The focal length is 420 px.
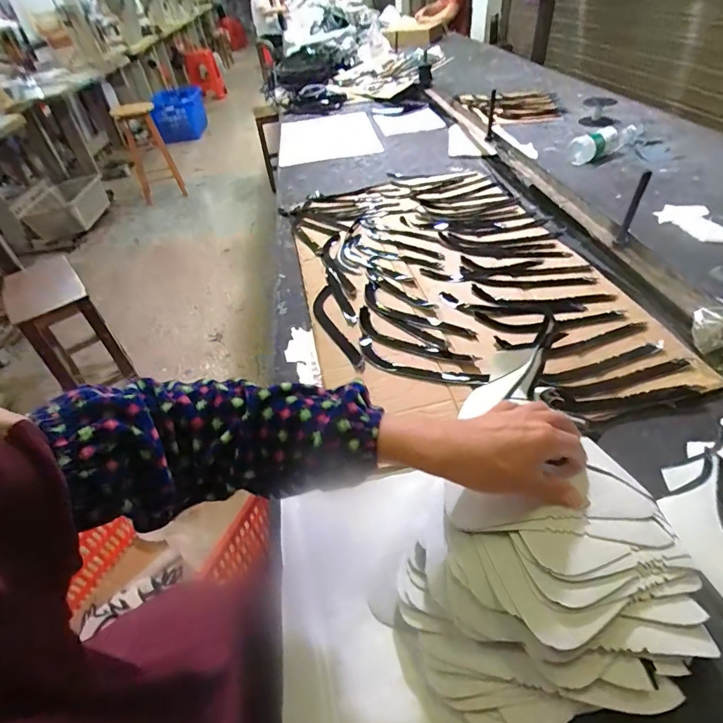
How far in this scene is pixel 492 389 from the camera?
45.9 cm

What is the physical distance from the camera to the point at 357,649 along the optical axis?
36.2 centimetres

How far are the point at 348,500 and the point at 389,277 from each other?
1.412 ft

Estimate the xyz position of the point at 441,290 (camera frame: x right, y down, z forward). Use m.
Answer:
(0.134, -0.120, 0.709)

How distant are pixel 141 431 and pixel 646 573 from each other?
37.8 centimetres

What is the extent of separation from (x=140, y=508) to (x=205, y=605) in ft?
0.88

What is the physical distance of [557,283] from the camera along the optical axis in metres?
0.71

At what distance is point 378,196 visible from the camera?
1.04 metres

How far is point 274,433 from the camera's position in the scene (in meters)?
0.31

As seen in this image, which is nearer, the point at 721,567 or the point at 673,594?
the point at 673,594

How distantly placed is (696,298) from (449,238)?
1.382 feet

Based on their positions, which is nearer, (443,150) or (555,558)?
(555,558)

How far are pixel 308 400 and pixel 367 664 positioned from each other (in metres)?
0.23

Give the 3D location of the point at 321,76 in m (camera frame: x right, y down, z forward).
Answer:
(-0.216, -1.535, 2.270)

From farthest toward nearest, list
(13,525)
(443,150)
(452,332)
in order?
(443,150)
(452,332)
(13,525)

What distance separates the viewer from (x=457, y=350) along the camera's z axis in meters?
0.60

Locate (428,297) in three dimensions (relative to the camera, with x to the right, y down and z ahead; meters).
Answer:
(0.110, -0.105, 0.691)

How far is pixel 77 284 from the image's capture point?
1436 millimetres

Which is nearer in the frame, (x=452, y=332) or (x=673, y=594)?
(x=673, y=594)

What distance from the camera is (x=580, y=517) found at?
13.02 inches

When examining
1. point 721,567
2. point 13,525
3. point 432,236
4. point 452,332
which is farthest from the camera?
point 432,236

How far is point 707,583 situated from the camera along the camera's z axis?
0.37m

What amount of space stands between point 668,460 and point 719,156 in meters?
1.09
